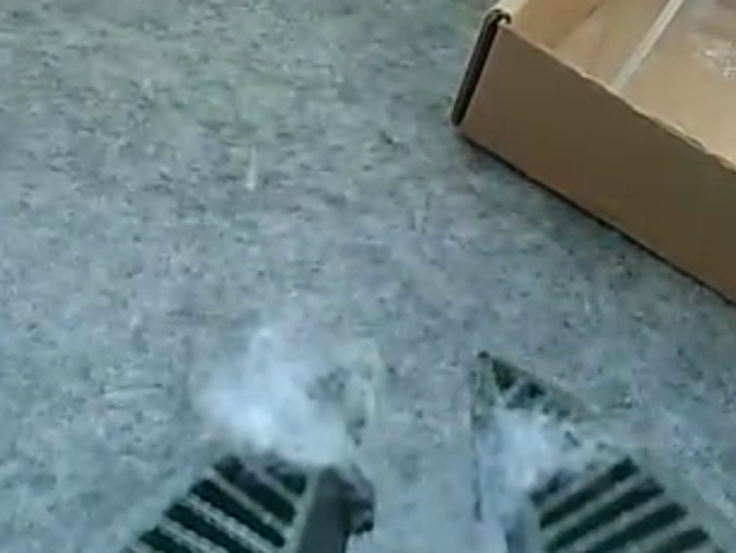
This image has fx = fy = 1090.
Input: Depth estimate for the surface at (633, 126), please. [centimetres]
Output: The depth is 27.0 centimetres.
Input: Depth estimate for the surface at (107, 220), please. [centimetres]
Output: The depth is 25.8 centimetres.
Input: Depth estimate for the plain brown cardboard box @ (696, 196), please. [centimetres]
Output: The depth is 27.1 centimetres.
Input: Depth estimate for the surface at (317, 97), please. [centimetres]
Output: The depth is 30.4 centimetres.
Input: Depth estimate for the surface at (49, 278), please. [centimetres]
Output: The depth is 24.4 centimetres.
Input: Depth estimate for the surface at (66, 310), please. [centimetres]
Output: The depth is 23.9 centimetres.
